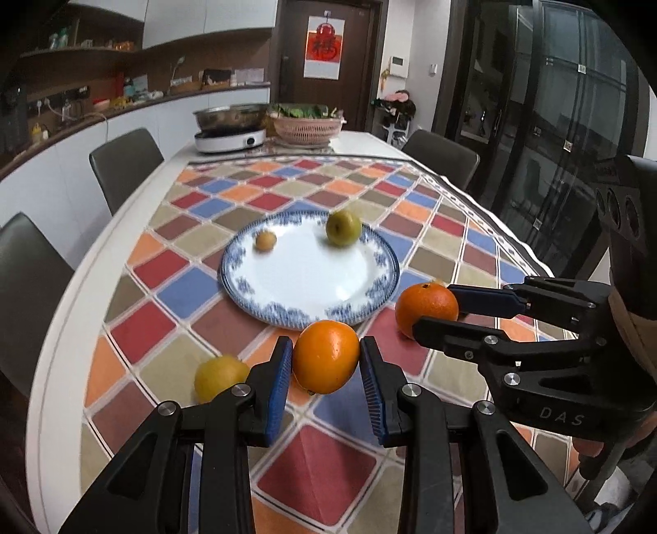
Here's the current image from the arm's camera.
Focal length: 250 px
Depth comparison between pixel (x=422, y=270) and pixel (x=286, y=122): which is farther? pixel (x=286, y=122)
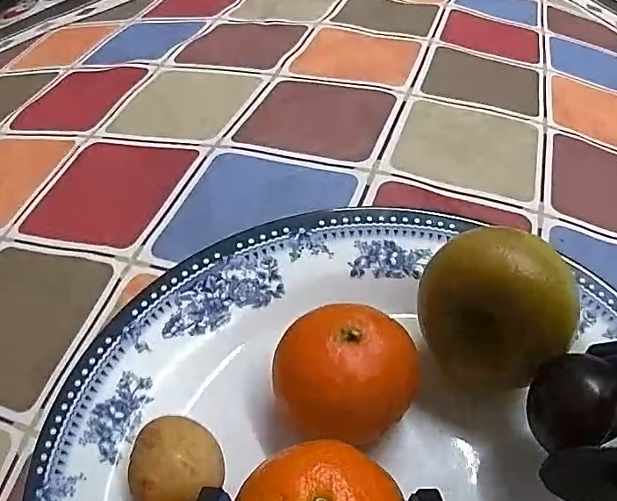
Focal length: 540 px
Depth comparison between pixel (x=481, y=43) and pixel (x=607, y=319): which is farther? pixel (x=481, y=43)
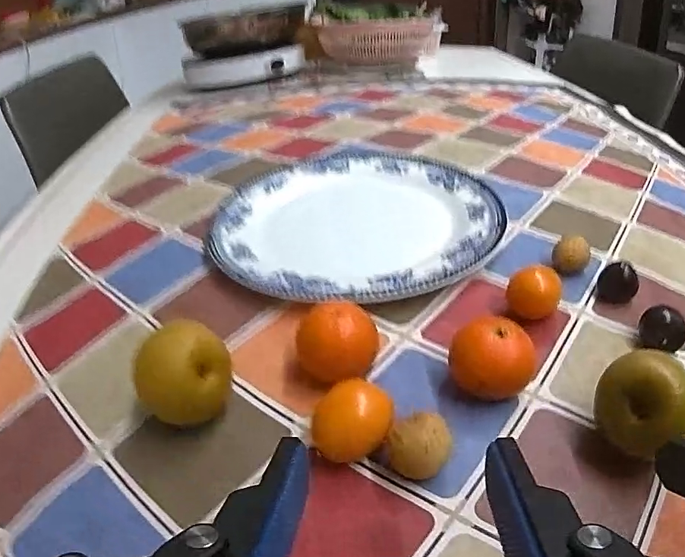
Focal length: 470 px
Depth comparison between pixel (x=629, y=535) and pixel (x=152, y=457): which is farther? pixel (x=152, y=457)
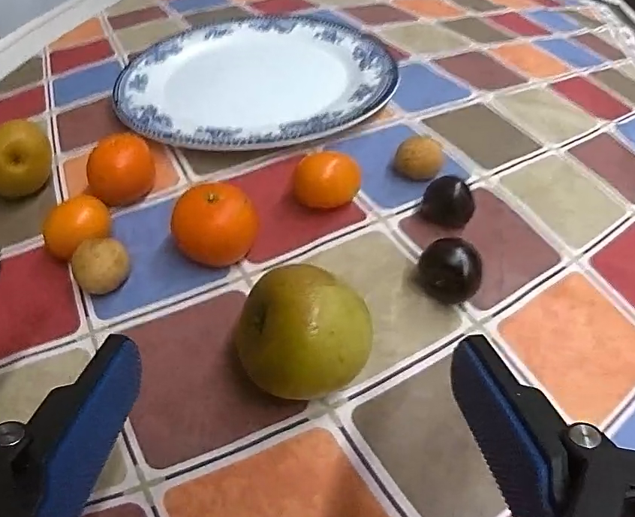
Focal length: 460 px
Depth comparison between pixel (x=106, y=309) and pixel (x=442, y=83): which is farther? pixel (x=442, y=83)
